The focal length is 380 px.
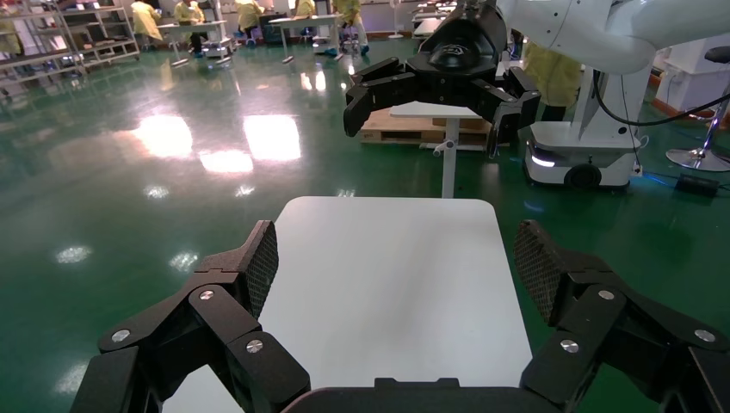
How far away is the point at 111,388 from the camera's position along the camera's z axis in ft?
0.253

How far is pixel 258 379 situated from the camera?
7.8 centimetres

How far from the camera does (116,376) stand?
80mm

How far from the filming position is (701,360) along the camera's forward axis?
0.084m

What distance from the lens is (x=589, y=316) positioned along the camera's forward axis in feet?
0.306

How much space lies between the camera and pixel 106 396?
0.075 metres
